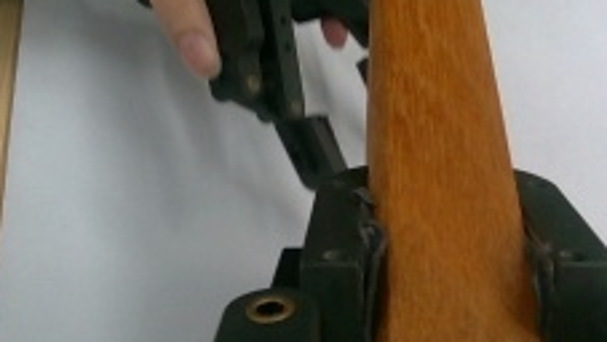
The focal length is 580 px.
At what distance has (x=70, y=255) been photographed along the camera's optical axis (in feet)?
0.83

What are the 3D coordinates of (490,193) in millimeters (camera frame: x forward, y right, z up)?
(87, 29, -3)

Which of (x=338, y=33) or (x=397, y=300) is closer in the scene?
(x=397, y=300)

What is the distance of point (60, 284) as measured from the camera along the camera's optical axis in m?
0.25

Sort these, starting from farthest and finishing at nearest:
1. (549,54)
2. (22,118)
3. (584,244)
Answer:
1. (549,54)
2. (22,118)
3. (584,244)

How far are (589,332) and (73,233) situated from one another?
0.752ft

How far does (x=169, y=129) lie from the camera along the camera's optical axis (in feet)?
0.97

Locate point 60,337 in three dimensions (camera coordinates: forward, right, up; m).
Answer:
(0.235, -0.092, -0.064)

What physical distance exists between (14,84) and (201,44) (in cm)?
12.6

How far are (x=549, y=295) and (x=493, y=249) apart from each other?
1.1 centimetres

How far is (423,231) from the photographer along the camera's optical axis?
0.274 feet

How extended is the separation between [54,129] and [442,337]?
0.25 metres

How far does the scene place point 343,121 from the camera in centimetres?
32.3

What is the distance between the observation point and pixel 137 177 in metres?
0.28

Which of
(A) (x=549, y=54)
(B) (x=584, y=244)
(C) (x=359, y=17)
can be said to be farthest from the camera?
(A) (x=549, y=54)

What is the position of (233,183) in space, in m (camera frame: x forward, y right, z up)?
(0.287, -0.032, -0.006)

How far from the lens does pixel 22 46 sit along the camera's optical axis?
0.31 metres

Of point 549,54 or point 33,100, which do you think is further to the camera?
point 549,54

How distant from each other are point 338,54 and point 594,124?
17.9 cm

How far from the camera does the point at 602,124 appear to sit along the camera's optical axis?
0.37 m

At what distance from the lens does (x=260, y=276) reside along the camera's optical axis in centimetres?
26.4

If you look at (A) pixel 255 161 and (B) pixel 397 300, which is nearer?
(B) pixel 397 300

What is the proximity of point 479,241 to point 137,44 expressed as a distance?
27.4cm
